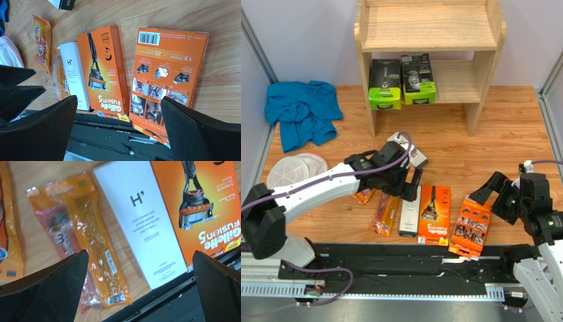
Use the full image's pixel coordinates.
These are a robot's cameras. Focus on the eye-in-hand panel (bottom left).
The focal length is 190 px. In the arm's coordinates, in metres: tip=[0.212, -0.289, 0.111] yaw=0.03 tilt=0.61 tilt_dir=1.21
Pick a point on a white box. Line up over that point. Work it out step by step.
White box: pixel (140, 218)
Where the gripper would land: (125, 229)
Offset right in the picture ≈ 0.017 m
Offset up in the picture ≈ 0.012 m
Picture right, in the arm's axes = (cos(yaw), sin(yaw)) = (cos(0.03), sin(0.03)) = (1.000, 0.030)
Picture up, in the arm's axes = (-sin(yaw), cos(yaw)) = (-0.030, 1.000)
Move = offset right * picture right + offset up * picture up = 0.017 * (1.000, 0.030) + 0.012 * (-0.030, 1.000) = (0.017, 0.013) m
Target = tip + move = (0.212, -0.289) + (0.017, 0.013) = (0.229, -0.276) m
Length of the move = sqrt(0.017^2 + 0.013^2) = 0.021 m
Lined up already (within 0.02 m)? 0.021 >= 0.02, so no
